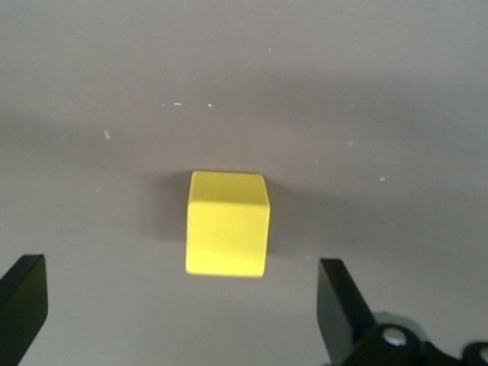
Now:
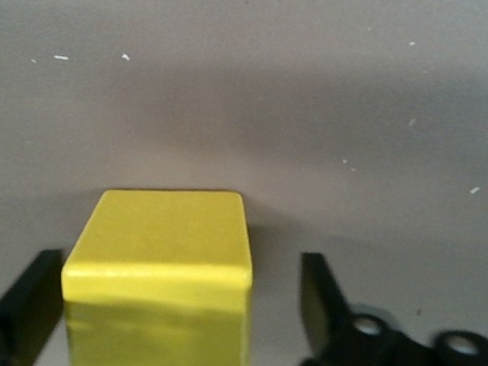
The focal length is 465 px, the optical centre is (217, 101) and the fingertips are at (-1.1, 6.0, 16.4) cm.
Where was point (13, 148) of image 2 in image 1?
[149, 147]
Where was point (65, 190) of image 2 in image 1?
[173, 171]
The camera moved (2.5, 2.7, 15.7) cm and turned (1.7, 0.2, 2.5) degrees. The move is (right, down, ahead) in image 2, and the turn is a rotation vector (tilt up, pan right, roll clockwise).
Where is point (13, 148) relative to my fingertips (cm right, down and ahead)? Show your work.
In image 1: (149, 147)
Lens distortion: small
Corrected for the turn = (149, 147) rotated by (-1.7, -0.2, -2.5) degrees = (149, 164)
Disparity in x = 149 - 13 = 136 px
Pixels from centre = 149 - 217 = -68 px
Depth = (focal length * move right - pixels from centre * move ahead) / disparity = (465 * 2.5 - (-68) * 15.7) / 136 = (1162.5 - (-1067.6)) / 136 = 2230.1 / 136 = 16.4 cm
Right of the camera = (x - centre x) * depth / focal length = (13 - 217) * 16.4 / 465 = -7.2 cm
Down from the camera = (y - centre y) * depth / focal length = (148 - 101) * 16.4 / 465 = 1.7 cm
Offset = (right, down, depth) - fingertips = (-7.2, 1.7, 16.4) - (-1.1, 6.0, 16.4) = (-6.1, -4.3, 0.0) cm
Is that point where the fingertips would close? no
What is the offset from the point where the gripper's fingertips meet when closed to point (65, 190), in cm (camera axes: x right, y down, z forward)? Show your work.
In image 1: (173, 171)
Lens distortion: small
Corrected for the turn = (173, 171) rotated by (-1.7, -0.2, -2.5) degrees = (175, 187)
Disparity in x = 175 - 65 = 110 px
Pixels from centre = 175 - 217 = -42 px
Depth = (focal length * move right - pixels from centre * move ahead) / disparity = (465 * 2.5 - (-42) * 15.7) / 110 = (1162.5 - (-659.4)) / 110 = 1821.9 / 110 = 16.6 cm
Right of the camera = (x - centre x) * depth / focal length = (65 - 217) * 16.6 / 465 = -5.4 cm
Down from the camera = (y - centre y) * depth / focal length = (190 - 101) * 16.6 / 465 = 3.2 cm
Offset = (right, down, depth) - fingertips = (-5.4, 3.2, 16.6) - (-1.1, 6.0, 16.4) = (-4.3, -2.8, 0.2) cm
Is that point where the fingertips would close? no
